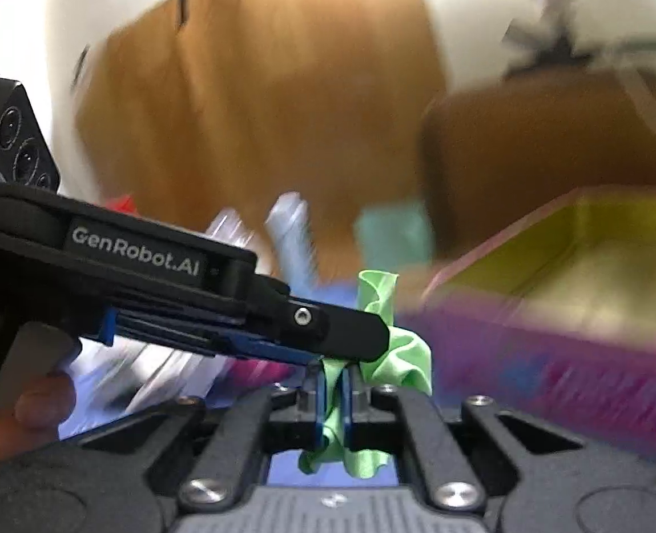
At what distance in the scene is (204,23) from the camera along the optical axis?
57.0 centimetres

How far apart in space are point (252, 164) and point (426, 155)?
0.282 meters

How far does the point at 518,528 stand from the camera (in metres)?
0.043

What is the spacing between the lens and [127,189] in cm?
78.6

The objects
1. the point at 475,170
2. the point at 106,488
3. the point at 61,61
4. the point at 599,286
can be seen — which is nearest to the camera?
the point at 106,488

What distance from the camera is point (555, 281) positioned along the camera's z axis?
398 mm

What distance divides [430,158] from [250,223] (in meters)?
0.325

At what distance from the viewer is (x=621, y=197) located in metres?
0.377

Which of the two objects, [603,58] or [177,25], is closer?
[603,58]

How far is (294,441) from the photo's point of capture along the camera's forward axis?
87mm

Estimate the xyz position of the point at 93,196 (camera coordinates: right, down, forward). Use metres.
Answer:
(-0.536, -0.158, 0.840)

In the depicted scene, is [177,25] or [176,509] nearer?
[176,509]

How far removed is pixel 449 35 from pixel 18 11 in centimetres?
97.2

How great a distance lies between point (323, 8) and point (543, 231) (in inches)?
15.96

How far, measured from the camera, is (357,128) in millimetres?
554

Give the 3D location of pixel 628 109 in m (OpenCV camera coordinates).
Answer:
(0.353, -0.182, 0.370)

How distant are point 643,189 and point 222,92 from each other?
0.623 m

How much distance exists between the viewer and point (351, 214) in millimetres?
611

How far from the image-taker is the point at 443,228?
0.523 meters

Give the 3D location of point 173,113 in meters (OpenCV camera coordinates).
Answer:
(-0.273, -0.268, 0.666)

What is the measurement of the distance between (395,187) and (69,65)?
0.760 meters

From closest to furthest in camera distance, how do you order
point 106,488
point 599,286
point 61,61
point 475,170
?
point 106,488, point 599,286, point 475,170, point 61,61
